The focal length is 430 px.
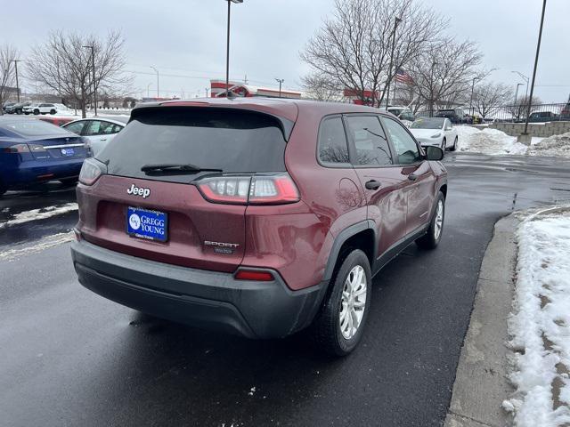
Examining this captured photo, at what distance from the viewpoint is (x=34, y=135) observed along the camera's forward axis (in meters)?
7.75

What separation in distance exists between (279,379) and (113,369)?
1091 mm

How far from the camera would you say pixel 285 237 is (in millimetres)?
2342

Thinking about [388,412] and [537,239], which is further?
[537,239]

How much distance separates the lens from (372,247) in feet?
10.7

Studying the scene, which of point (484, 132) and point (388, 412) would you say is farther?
point (484, 132)

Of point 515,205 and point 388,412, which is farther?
point 515,205

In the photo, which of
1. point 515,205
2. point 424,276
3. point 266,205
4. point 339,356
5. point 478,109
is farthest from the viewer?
point 478,109

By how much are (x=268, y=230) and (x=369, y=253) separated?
1304mm

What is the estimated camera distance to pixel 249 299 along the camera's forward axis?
2287 millimetres

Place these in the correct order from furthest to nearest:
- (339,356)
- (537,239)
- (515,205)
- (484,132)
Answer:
(484,132), (515,205), (537,239), (339,356)

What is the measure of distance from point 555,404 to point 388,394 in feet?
2.99

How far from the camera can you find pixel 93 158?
302cm

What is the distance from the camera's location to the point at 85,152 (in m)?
8.45

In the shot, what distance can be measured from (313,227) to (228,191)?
0.54 meters

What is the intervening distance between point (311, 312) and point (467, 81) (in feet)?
104

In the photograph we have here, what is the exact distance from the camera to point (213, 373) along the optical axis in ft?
9.21

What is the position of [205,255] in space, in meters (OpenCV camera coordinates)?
(-0.44, 0.23, 2.38)

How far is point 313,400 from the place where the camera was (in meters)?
2.55

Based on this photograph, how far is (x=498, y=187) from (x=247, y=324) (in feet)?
33.5

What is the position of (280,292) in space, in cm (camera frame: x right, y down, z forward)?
(-2, 43, 234)

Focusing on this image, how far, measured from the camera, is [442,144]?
18922 millimetres

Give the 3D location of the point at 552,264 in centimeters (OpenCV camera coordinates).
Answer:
(279, 53, 448)
